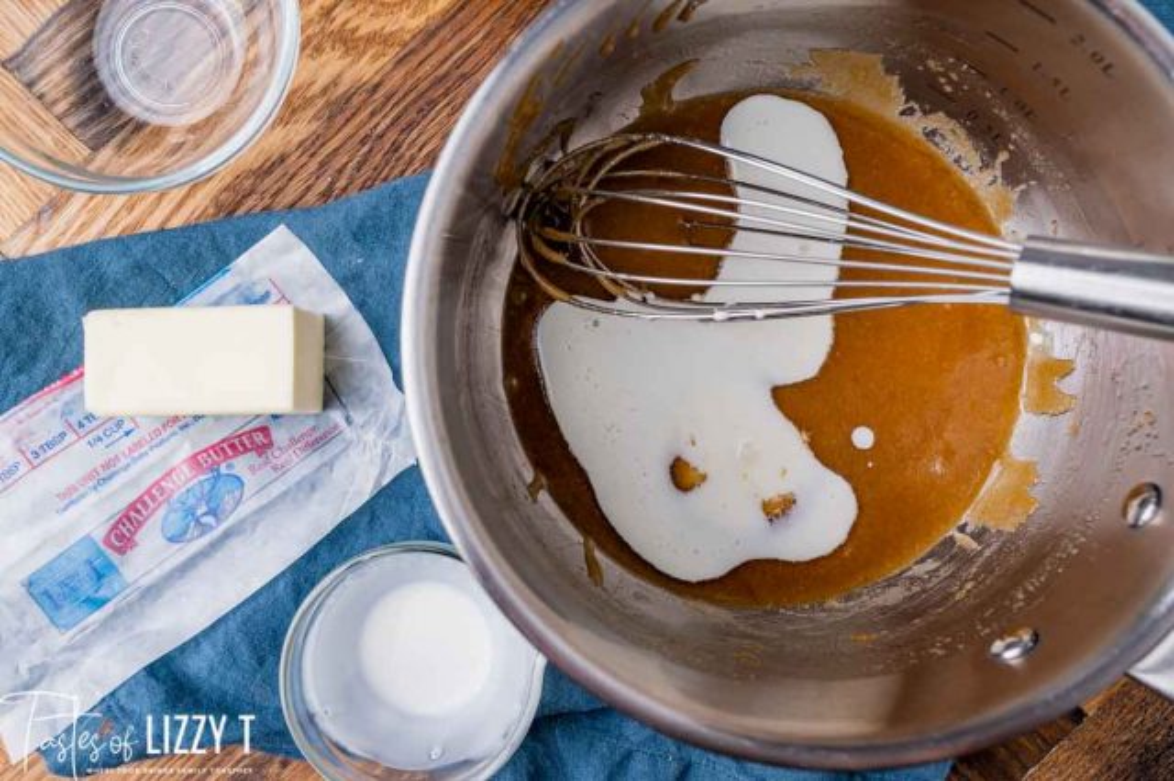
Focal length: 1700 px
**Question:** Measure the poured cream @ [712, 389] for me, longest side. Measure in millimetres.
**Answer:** Maybe 160 mm.

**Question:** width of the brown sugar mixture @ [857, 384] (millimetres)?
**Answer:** Approximately 170 mm.

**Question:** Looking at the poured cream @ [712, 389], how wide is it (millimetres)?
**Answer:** Somewhere near 110 mm.

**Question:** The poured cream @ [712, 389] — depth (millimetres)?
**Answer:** That's 559 mm.

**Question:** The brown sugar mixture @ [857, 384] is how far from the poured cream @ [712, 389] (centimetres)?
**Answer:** Close to 4.8 cm.

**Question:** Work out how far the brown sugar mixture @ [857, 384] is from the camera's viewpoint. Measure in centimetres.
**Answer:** Roughly 56.1 cm.

